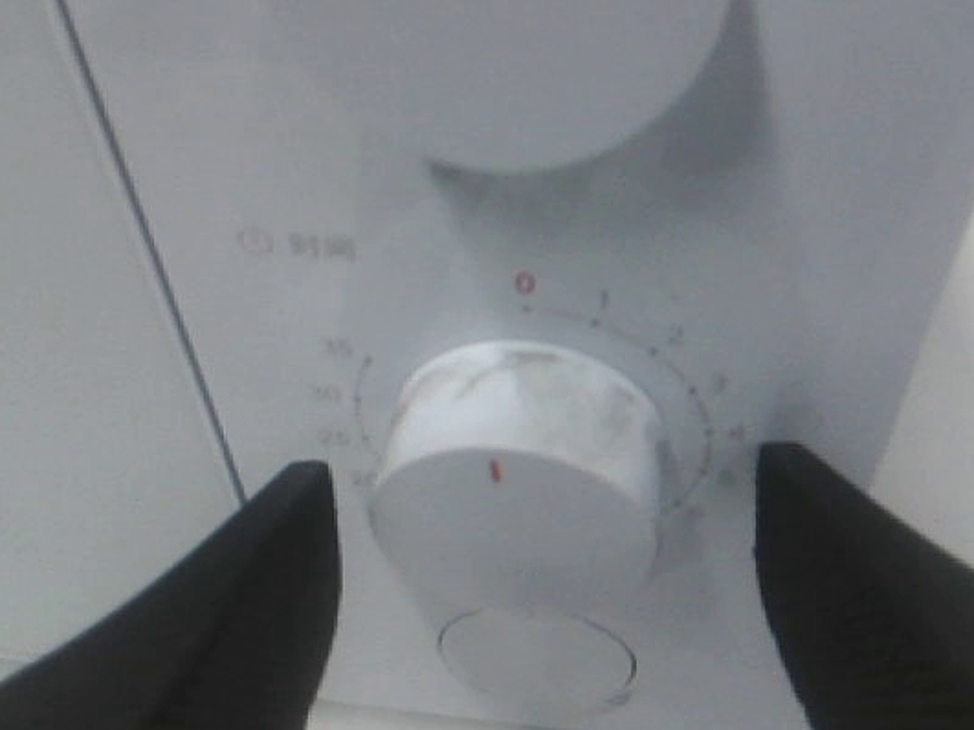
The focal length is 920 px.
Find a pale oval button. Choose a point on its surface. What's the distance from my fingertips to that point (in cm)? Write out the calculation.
Where the fingertips would meet: at (540, 514), depth: about 12.0 cm
Pale oval button: at (538, 657), depth: about 16.0 cm
Ahead = object depth - fingertip depth = 16.0 - 12.0 = 4.0 cm
Right of the fingertips: about 0.0 cm
Down from the fingertips: about 3.5 cm
Straight-line distance = sqrt(ahead^2 + right^2 + down^2) = sqrt(4.0^2 + 0.0^2 + 3.5^2) = 5.3 cm
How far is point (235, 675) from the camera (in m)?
0.084
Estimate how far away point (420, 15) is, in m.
0.069
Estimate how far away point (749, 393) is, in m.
0.113
